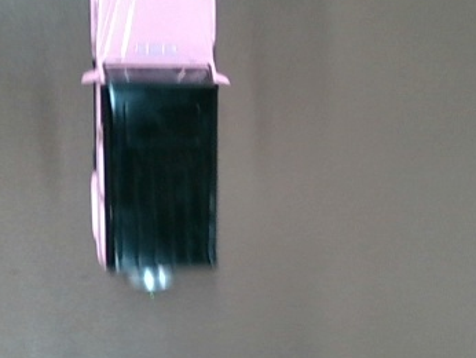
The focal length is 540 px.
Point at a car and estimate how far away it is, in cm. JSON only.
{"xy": [156, 80], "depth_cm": 17.2}
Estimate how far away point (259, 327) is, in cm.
25.9
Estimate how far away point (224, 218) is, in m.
0.250
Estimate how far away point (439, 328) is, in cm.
27.5
